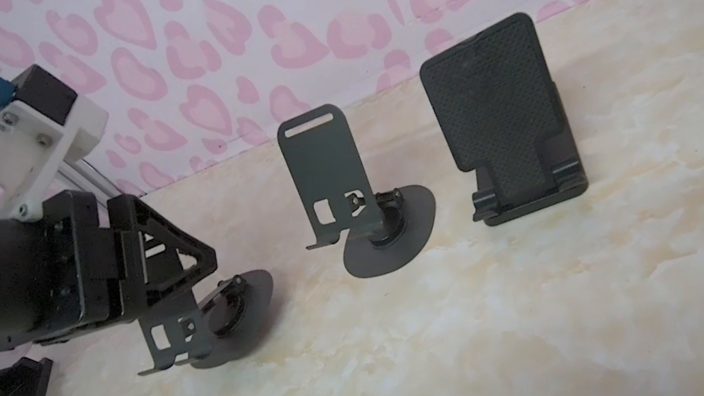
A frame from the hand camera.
Prompt: Moving the black textured phone stand near x=489, y=85 away from the photo's centre by pulling: which side is the puller on, left or right?
Response: right

Prompt: To move the black textured phone stand near x=489, y=85 farther from the middle of the picture, which way would it have to go, left or right?
Response: right

